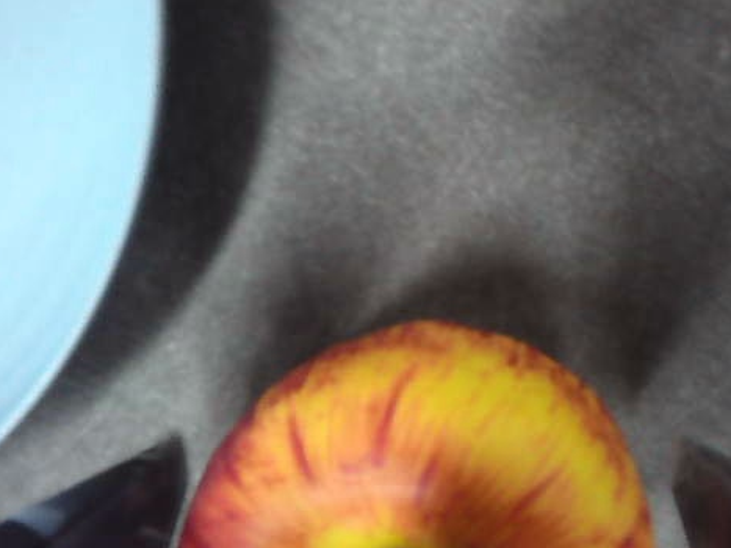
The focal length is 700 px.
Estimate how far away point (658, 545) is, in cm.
15.4
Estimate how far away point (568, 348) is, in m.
0.146
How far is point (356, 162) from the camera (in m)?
0.140
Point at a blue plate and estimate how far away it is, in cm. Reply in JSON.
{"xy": [39, 33], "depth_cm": 13.0}
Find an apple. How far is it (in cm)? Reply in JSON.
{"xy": [429, 486], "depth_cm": 8.5}
